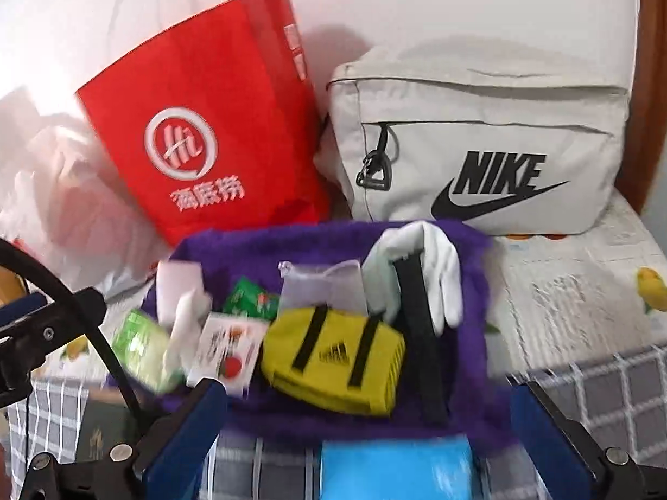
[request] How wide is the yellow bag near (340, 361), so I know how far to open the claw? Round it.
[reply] ~8 cm
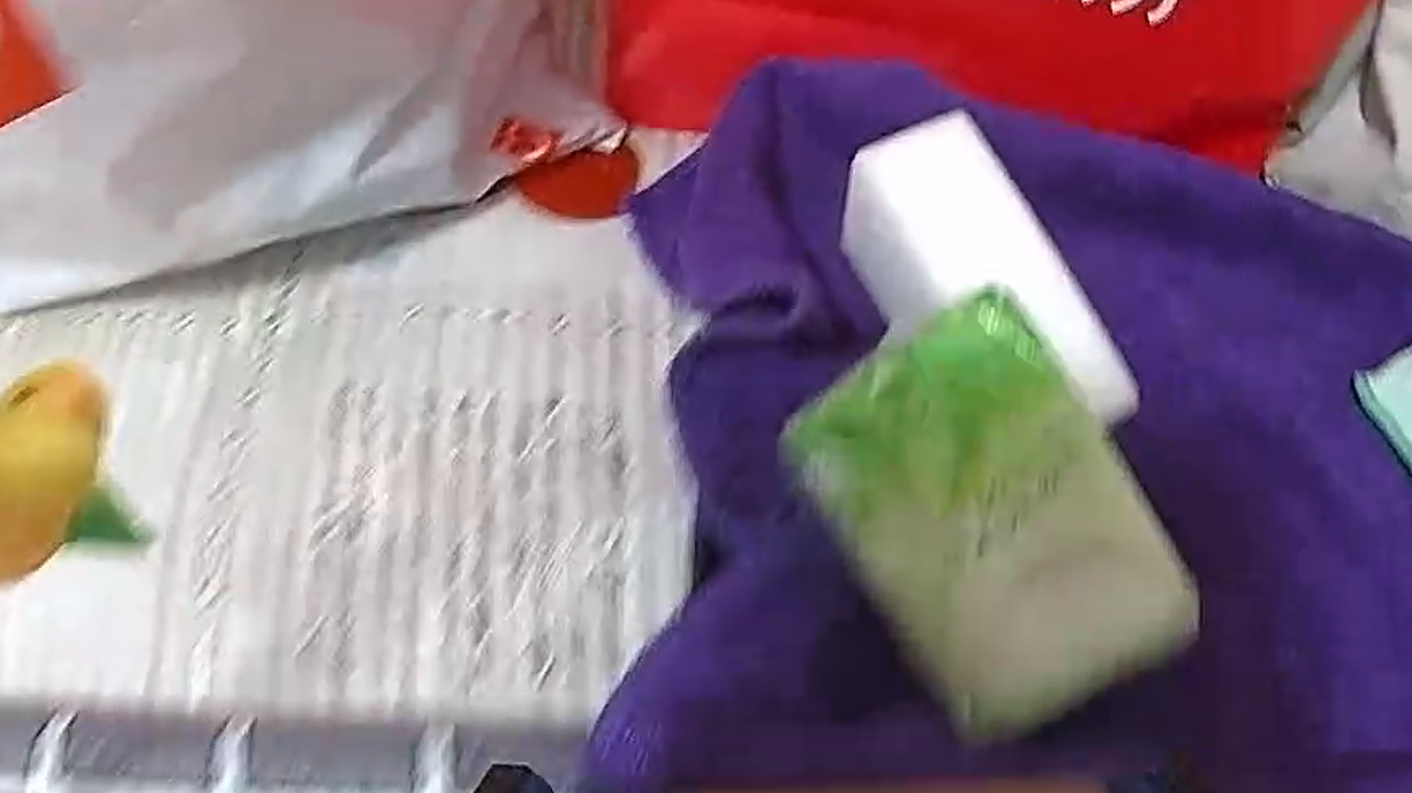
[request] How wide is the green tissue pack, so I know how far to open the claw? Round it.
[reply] ~5 cm
